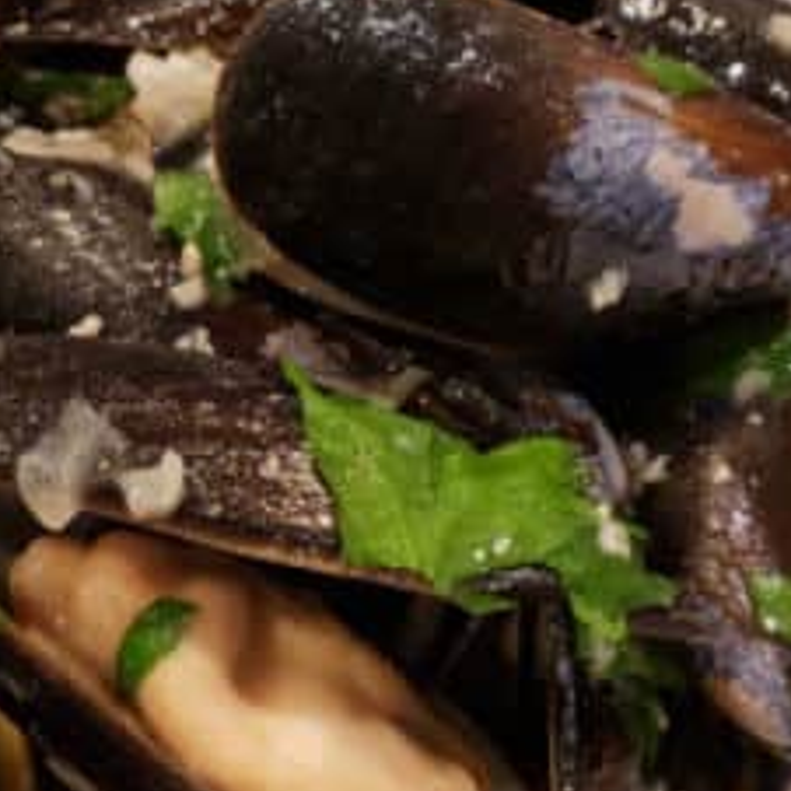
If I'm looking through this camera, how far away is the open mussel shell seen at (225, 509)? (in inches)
I'd say 8.4 inches.
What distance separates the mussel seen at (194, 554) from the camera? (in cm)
Its depth is about 23.0 centimetres.
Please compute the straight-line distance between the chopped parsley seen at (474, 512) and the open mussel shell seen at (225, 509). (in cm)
Looks like 1.8 centimetres.
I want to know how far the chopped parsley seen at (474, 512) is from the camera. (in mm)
It's 214 millimetres away.
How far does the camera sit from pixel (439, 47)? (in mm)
About 222 millimetres.
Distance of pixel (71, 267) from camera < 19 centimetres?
No.
